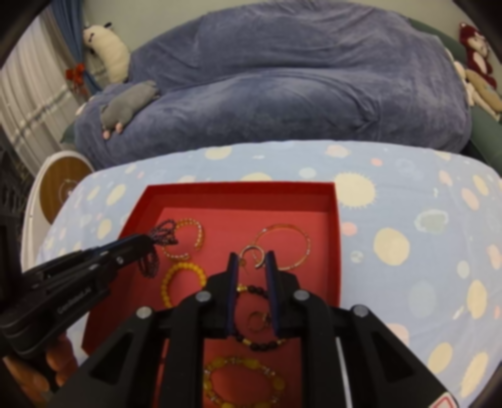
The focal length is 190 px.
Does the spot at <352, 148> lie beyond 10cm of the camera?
Yes

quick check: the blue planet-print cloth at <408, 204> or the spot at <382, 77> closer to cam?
The blue planet-print cloth at <408, 204>

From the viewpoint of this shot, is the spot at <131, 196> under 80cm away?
Yes

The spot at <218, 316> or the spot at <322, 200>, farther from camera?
The spot at <322, 200>

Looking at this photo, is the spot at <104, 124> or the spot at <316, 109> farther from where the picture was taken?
The spot at <104, 124>

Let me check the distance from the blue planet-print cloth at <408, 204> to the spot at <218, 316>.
25.7cm

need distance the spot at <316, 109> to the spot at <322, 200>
56.4cm

